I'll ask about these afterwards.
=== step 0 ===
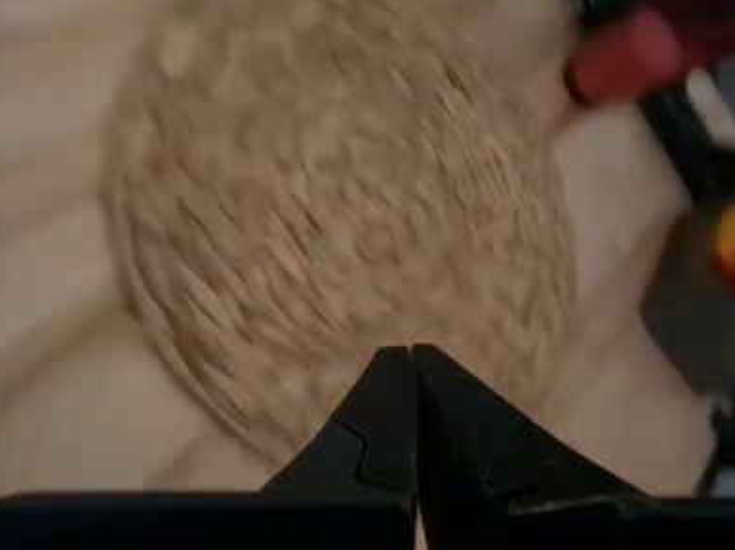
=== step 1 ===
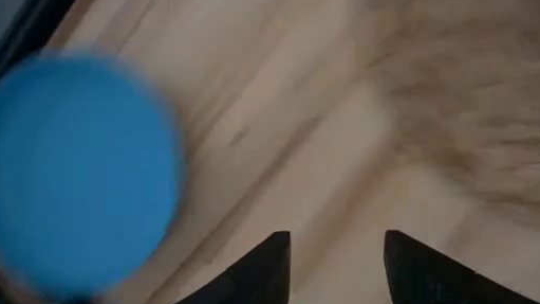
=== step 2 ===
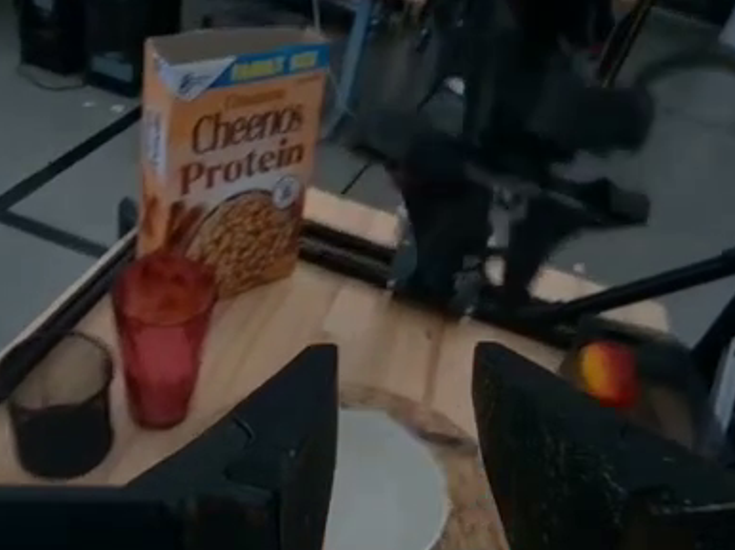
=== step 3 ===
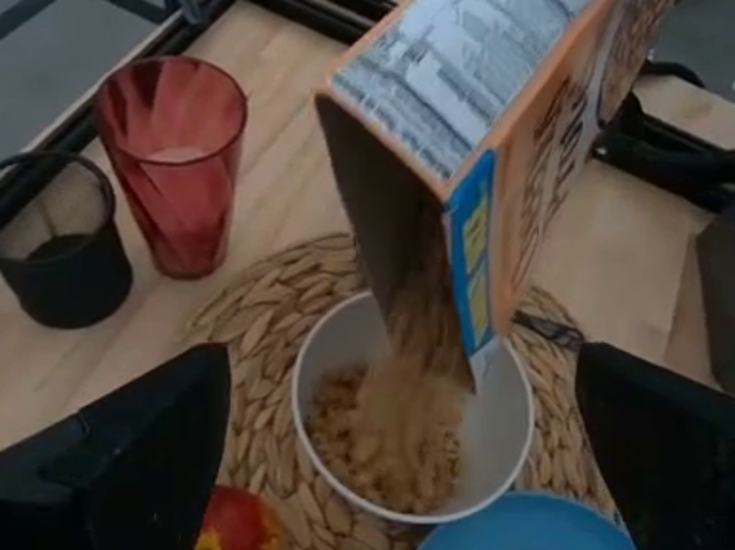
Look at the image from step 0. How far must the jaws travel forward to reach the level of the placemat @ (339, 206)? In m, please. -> 0.293 m
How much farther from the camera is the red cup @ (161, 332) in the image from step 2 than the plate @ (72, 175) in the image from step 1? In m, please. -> 0.198 m
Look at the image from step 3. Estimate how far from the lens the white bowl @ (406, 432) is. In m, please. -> 0.373 m
